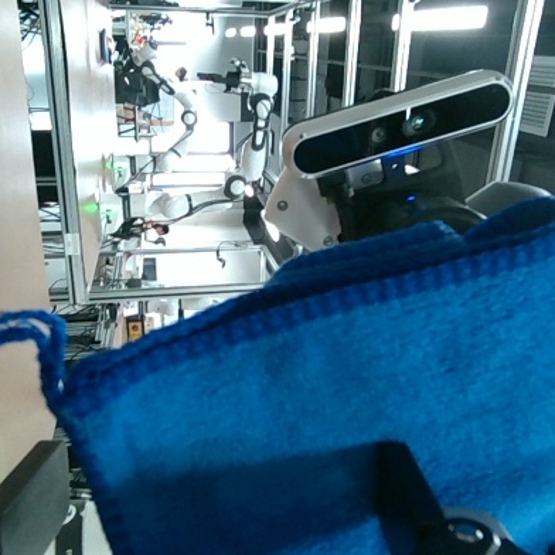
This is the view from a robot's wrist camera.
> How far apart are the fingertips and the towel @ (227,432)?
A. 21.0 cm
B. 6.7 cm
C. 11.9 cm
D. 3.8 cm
D.
